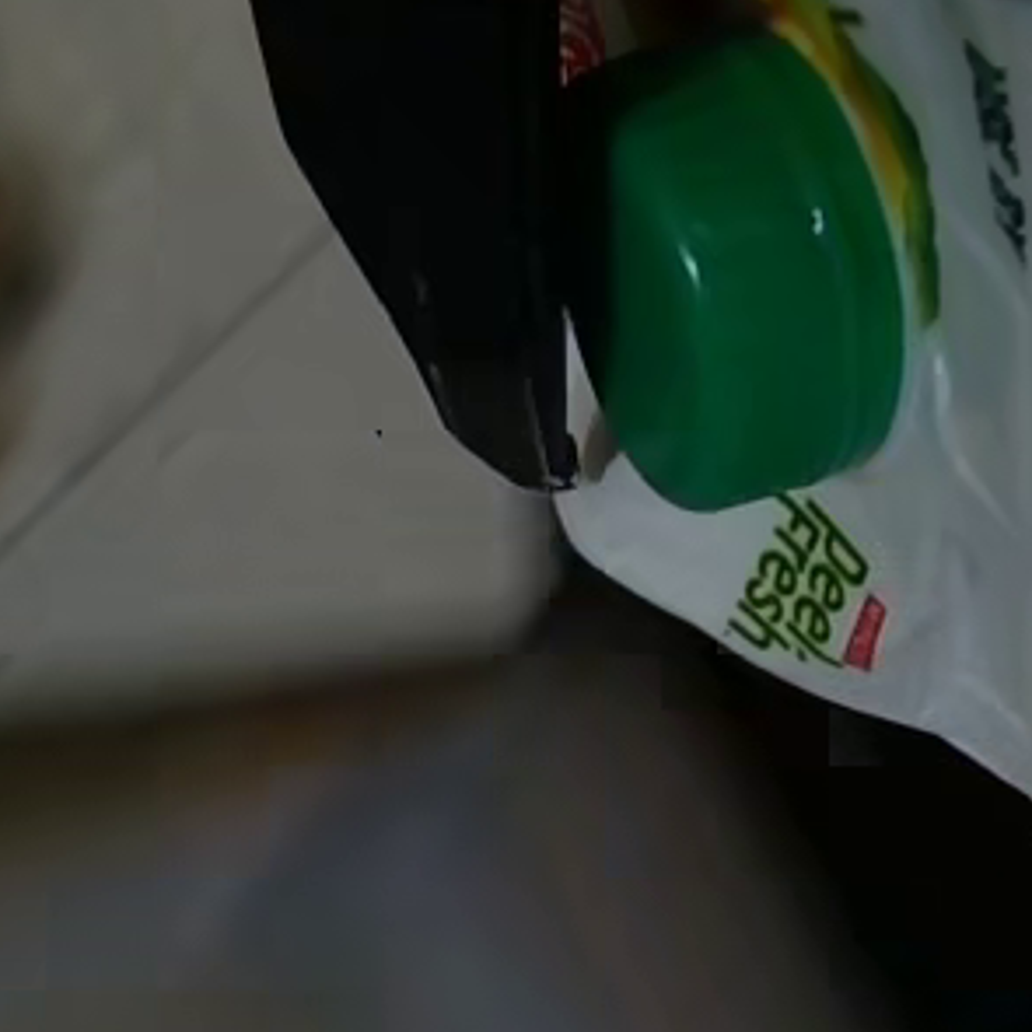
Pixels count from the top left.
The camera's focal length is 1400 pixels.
Operator: I'd like the distance from the camera to the green cap @ <753, 271>.
Robot: 7.0 cm.
Operator: Set the gripper width for the green cap @ <753, 271>: how wide is it?
Robot: 1.8 cm.
